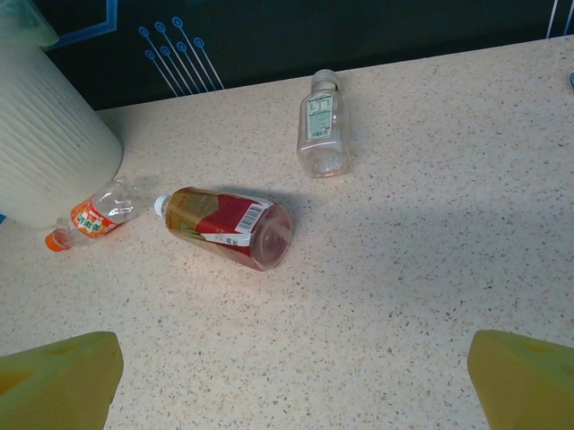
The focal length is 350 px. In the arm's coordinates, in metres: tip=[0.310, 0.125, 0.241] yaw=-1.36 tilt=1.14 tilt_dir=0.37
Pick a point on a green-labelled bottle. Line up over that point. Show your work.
Green-labelled bottle: pixel (321, 126)
Where the gripper would land: below the picture
Gap right in the picture ≈ -0.019 m
Gap up in the picture ≈ 0.299 m
Picture right, in the arm's axes = (cos(yaw), sin(yaw)) = (cos(-1.36), sin(-1.36)) = (0.209, -0.978)
Picture up, in the arm's axes = (-sin(yaw), cos(yaw)) = (0.978, 0.209)
Move = gap right × picture right + gap up × picture up = -0.019 × (0.209, -0.978) + 0.299 × (0.978, 0.209) = (0.288, 0.081) m
New position = tip + move = (0.310, 0.125) + (0.288, 0.081) = (0.598, 0.206) m
Distance to move = √(0.288² + 0.081²) = 0.299 m
Lined up to begin with (within 0.02 m)? 0.299 ≥ 0.02, so no
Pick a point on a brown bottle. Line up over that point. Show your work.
Brown bottle: pixel (228, 224)
Where the gripper would land: below the picture
Gap right in the picture ≈ -0.122 m
Gap up in the picture ≈ 0.183 m
Picture right, in the arm's axes = (cos(yaw), sin(yaw)) = (cos(-1.36), sin(-1.36)) = (0.209, -0.978)
Picture up, in the arm's axes = (-sin(yaw), cos(yaw)) = (0.978, 0.209)
Move = gap right × picture right + gap up × picture up = -0.122 × (0.209, -0.978) + 0.183 × (0.978, 0.209) = (0.153, 0.158) m
New position = tip + move = (0.310, 0.125) + (0.153, 0.158) = (0.463, 0.283) m
Distance to move = √(0.153² + 0.158²) = 0.220 m
Lined up to begin with (within 0.02 m)? 0.220 ≥ 0.02, so no
